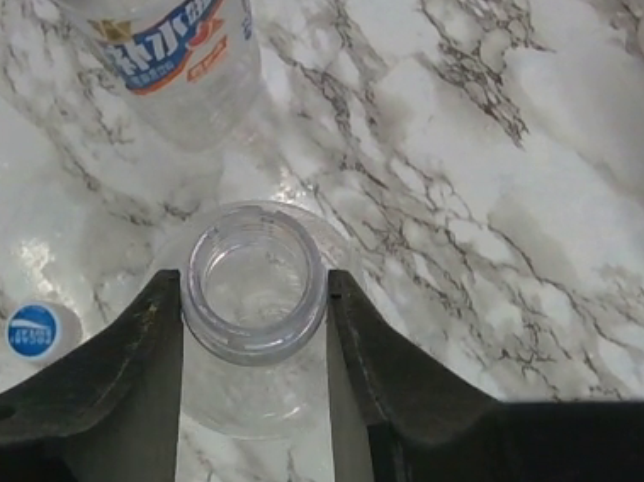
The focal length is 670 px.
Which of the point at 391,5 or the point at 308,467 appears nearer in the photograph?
the point at 308,467

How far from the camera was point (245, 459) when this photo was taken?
0.323 meters

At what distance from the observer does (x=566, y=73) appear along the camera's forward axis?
35.8 cm

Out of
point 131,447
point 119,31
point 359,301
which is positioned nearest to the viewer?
point 131,447

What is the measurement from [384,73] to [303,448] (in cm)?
19.7

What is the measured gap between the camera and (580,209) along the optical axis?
345 millimetres

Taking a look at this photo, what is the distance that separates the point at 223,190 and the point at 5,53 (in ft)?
0.492

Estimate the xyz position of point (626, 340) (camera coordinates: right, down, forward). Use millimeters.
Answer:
(147, 48, 334)

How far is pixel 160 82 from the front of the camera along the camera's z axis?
0.842 feet

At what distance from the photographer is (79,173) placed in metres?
0.347

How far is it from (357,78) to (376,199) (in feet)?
0.222

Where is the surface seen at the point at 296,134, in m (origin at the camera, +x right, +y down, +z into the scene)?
(-0.014, -0.056, 0.351)

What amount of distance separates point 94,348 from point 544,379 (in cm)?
27.5

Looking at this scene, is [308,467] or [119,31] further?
[308,467]

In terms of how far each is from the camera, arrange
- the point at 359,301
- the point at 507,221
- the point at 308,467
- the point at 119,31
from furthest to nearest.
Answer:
the point at 507,221, the point at 308,467, the point at 119,31, the point at 359,301

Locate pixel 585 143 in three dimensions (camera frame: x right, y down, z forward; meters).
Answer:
(0.137, -0.051, 0.351)

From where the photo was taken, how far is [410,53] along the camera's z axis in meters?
0.360

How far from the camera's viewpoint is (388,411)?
0.076 metres

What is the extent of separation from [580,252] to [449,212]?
0.067m

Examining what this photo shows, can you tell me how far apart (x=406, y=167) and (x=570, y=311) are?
0.107m

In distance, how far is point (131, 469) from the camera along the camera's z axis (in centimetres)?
9.3

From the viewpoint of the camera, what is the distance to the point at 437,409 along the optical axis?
0.076 metres

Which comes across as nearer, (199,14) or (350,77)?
(199,14)
